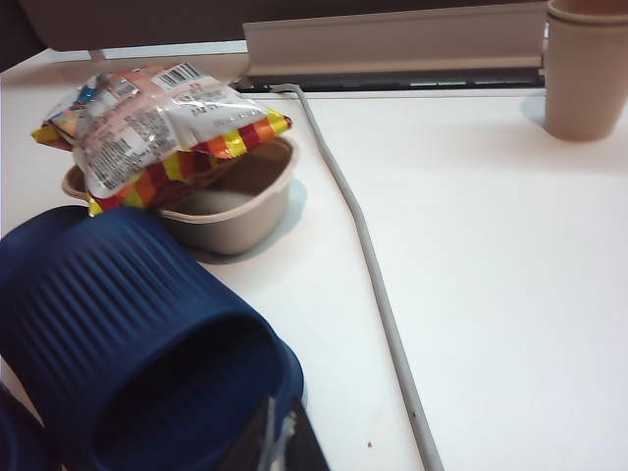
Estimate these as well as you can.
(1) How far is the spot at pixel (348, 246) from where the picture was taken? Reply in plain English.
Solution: Its depth is about 31.2 cm.
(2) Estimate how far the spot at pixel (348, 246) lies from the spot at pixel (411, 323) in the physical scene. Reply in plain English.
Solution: I'd say 7.9 cm.
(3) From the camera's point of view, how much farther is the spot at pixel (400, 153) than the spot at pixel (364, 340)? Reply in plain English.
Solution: Approximately 14.1 cm.
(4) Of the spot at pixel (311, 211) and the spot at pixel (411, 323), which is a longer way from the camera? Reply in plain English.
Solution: The spot at pixel (311, 211), by depth.
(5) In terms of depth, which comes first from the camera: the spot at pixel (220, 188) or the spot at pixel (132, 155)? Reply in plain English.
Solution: The spot at pixel (132, 155).
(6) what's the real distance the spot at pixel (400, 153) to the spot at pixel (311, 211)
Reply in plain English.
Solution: Best guess: 10.3 cm.
